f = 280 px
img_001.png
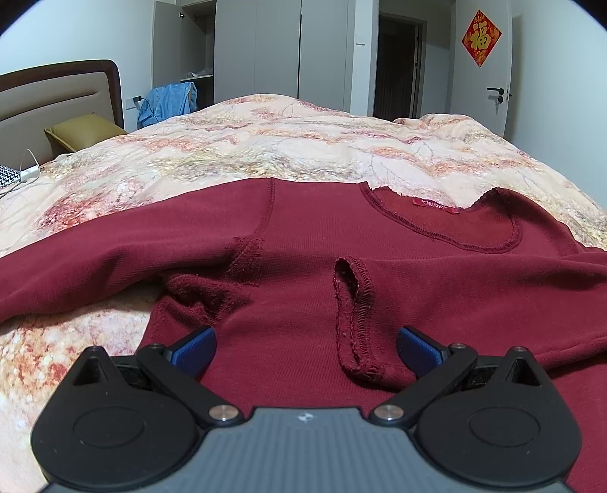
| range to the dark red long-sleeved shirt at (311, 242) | 7.4 inches |
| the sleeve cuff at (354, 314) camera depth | 5.6 inches |
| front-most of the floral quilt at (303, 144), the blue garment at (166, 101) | the floral quilt |
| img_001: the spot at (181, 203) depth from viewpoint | 8.9 inches |
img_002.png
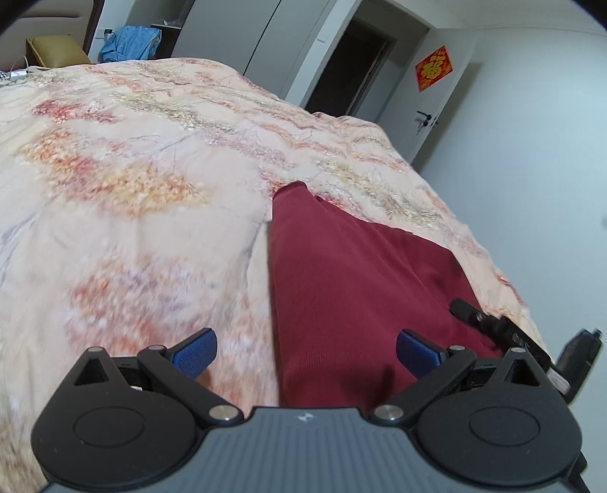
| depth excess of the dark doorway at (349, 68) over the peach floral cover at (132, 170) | 129.8 inches |
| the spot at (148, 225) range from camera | 8.8 inches |
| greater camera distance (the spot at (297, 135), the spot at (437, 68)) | the spot at (437, 68) |
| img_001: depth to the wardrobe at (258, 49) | 80.4 inches |
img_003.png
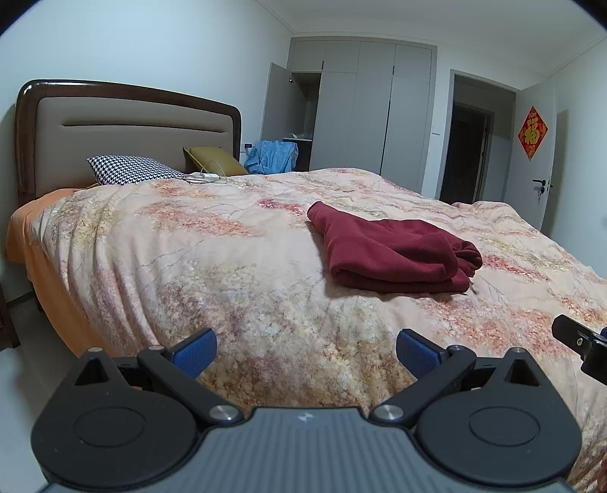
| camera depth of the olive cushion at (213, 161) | 66.9 inches |
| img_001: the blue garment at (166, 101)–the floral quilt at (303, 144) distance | 83.9 inches |
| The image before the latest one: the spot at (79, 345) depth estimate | 4.7 inches |
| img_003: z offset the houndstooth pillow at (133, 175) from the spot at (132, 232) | 21.6 inches |
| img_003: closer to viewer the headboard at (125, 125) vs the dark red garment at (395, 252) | the dark red garment |
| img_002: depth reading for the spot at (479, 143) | 73.1 inches |
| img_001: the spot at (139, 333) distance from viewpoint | 5.1 inches |
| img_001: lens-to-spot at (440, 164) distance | 18.4 inches |
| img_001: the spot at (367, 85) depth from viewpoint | 87.0 inches |
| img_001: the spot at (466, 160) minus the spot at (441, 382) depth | 17.2 inches |
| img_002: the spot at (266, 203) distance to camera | 14.6 inches |
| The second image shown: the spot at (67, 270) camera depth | 5.8 inches |
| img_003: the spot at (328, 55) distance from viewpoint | 107.3 inches |
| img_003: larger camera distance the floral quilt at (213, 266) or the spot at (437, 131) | the spot at (437, 131) |
